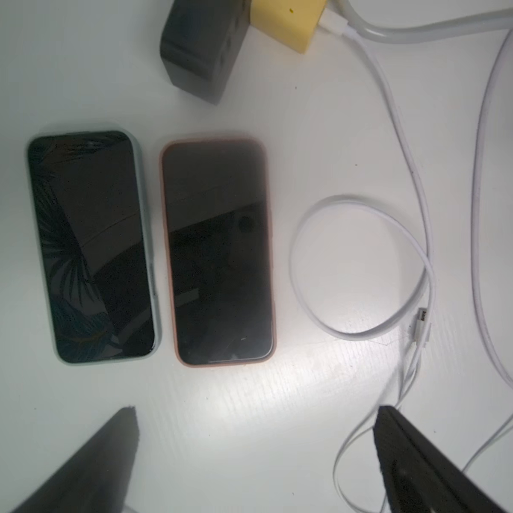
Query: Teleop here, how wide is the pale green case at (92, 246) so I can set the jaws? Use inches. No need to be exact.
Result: 3
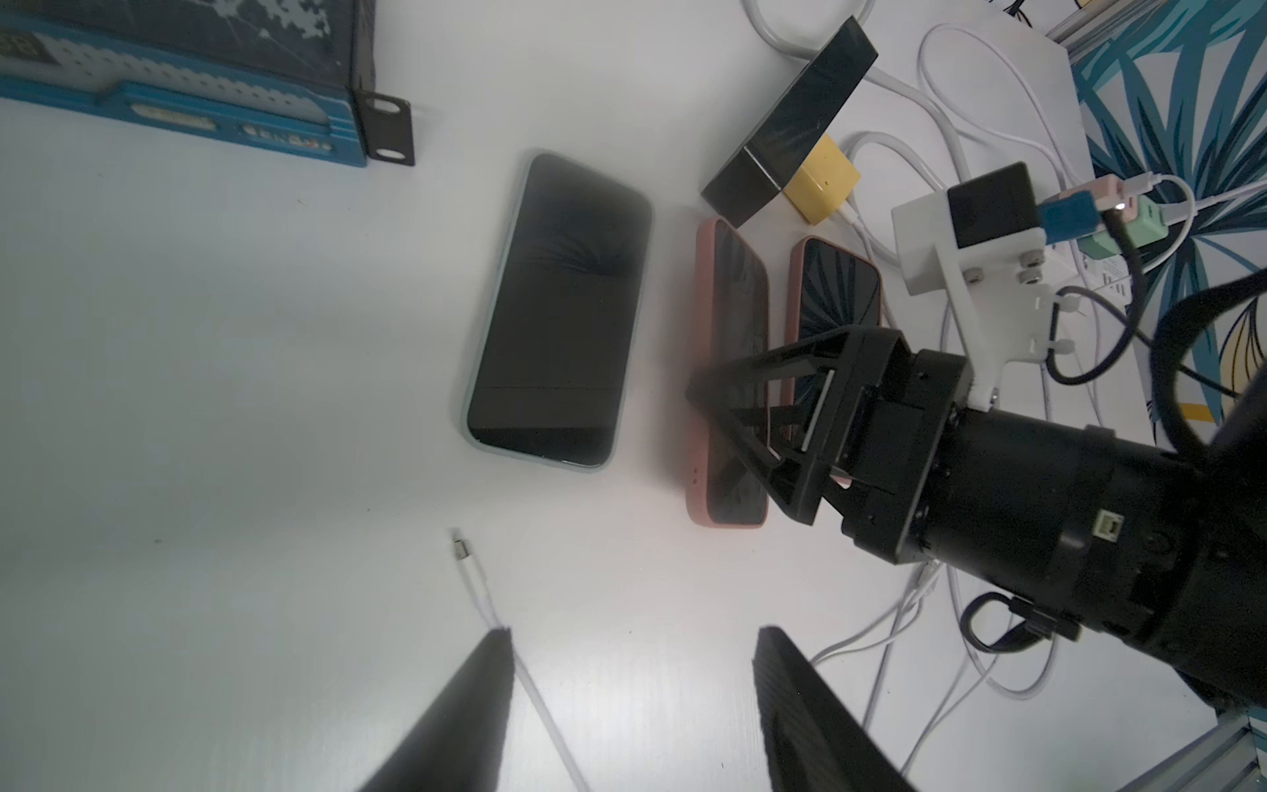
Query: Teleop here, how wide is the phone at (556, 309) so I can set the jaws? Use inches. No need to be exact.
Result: 3
